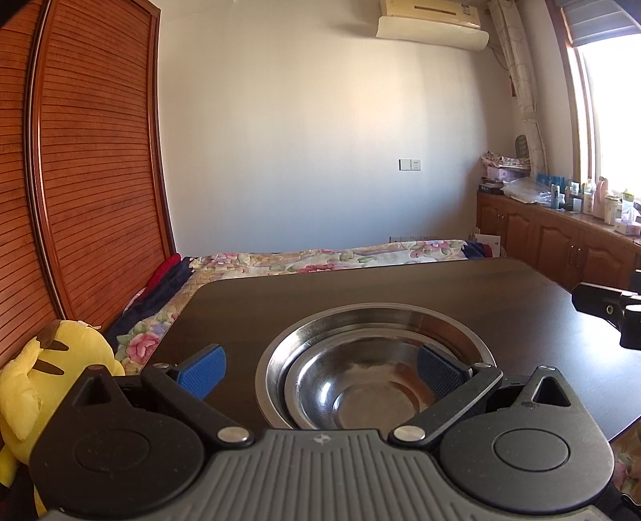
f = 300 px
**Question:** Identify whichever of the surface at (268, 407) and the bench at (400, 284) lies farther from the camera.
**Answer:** The bench at (400, 284), it's more distant.

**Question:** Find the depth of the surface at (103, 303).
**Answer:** Estimated at 739 mm.

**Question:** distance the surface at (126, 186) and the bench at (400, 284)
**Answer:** Approximately 990 mm.

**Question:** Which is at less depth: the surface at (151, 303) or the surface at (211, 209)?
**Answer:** Looks like the surface at (151, 303).

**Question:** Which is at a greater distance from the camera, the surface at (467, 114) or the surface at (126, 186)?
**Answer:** The surface at (467, 114), it's more distant.

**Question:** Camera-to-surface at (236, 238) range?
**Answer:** About 2150 mm.

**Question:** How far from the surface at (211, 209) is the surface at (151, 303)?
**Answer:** Roughly 1337 mm.

